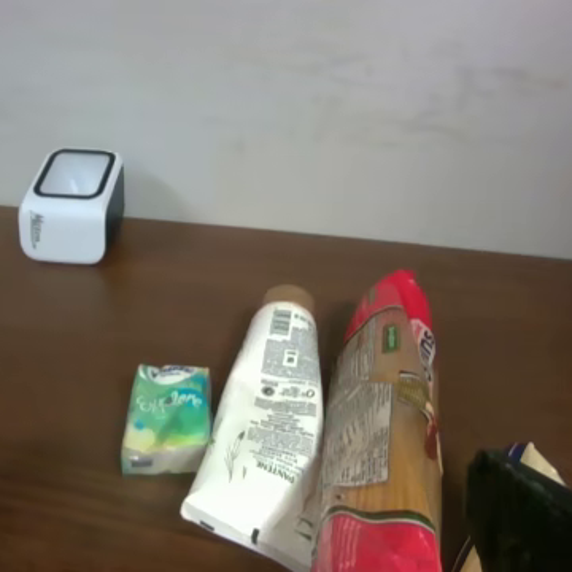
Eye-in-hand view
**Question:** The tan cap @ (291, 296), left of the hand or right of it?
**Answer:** right

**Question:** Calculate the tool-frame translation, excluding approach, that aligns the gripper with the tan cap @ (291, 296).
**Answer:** 0.059 m right; 0.100 m down

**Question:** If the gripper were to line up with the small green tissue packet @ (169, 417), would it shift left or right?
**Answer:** left

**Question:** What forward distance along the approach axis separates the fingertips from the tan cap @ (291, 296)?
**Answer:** 0.281 m

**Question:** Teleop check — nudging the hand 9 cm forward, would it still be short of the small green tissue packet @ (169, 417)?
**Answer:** yes

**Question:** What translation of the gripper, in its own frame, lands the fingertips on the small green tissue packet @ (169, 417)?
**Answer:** 0.026 m left; 0.127 m down; 0.172 m forward

